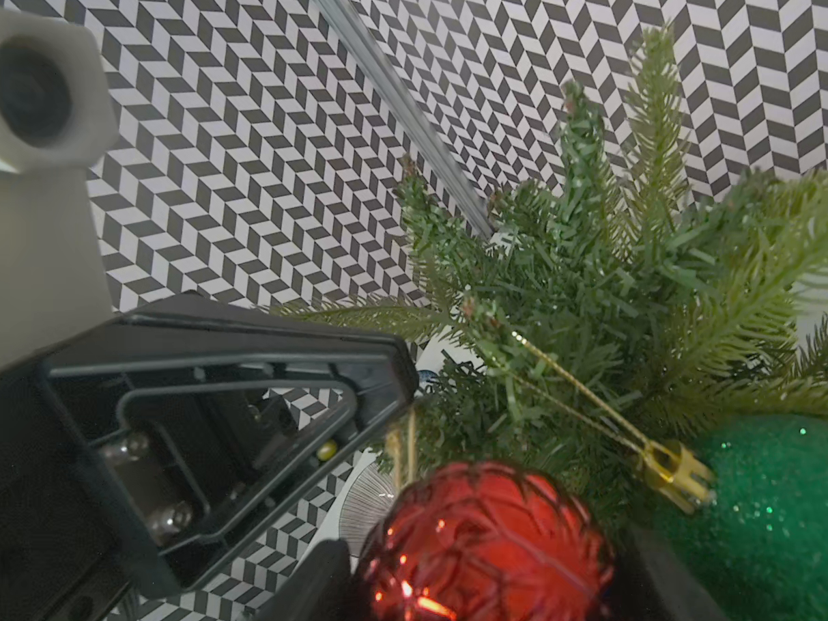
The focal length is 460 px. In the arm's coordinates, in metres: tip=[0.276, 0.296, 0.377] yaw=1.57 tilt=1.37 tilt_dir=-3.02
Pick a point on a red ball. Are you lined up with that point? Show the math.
Red ball: pixel (485, 583)
Where the gripper would land, going straight down: (468, 559)
Gap right in the picture: about 0.014 m
Gap up in the picture: about -0.014 m
Picture right, in the arm's axes = (cos(yaw), sin(yaw)) = (cos(1.57), sin(1.57)) = (0.001, 1.000)
Picture up, in the arm's axes = (-sin(yaw), cos(yaw)) = (-1.000, 0.001)
Move = gap right * picture right + gap up * picture up = 0.014 * (0.001, 1.000) + (-0.014) * (-1.000, 0.001) = (0.014, 0.014) m
Goal = tip + move = (0.276, 0.296) + (0.014, 0.014) = (0.290, 0.310) m
Distance to move = sqrt(0.014^2 + 0.014^2) = 0.01980 m
Lined up (within 0.02 m)? 0.01980 < 0.02, so yes
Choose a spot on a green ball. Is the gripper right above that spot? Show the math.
Green ball: pixel (818, 555)
Where the gripper would land, going straight down: (468, 559)
Gap right in the picture: about 0.061 m
Gap up in the picture: about -0.001 m
Picture right, in the arm's axes = (cos(yaw), sin(yaw)) = (cos(1.57), sin(1.57)) = (0.001, 1.000)
Picture up, in the arm's axes = (-sin(yaw), cos(yaw)) = (-1.000, 0.001)
Move = gap right * picture right + gap up * picture up = 0.061 * (0.001, 1.000) + (-0.001) * (-1.000, 0.001) = (0.001, 0.061) m
Goal = tip + move = (0.276, 0.296) + (0.001, 0.061) = (0.277, 0.357) m
Distance to move = sqrt(0.001^2 + 0.061^2) = 0.061 m
Lined up (within 0.02 m)? 0.061 >= 0.02, so no
